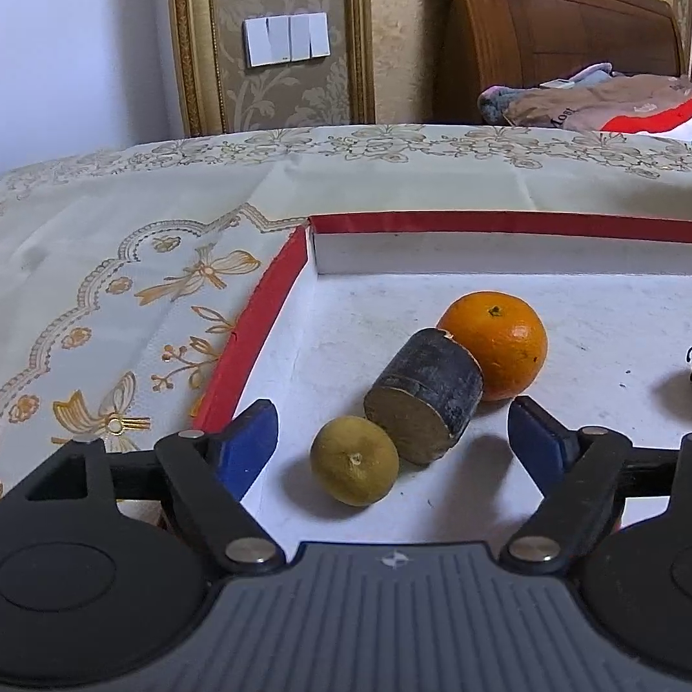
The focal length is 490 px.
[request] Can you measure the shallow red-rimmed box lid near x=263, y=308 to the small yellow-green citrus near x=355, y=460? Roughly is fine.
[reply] About 0.08 m
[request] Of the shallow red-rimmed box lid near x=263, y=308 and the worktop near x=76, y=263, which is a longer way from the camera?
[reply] The worktop
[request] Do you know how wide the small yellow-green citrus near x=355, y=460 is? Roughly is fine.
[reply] About 0.03 m
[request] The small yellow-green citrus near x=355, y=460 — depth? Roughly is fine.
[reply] About 0.13 m
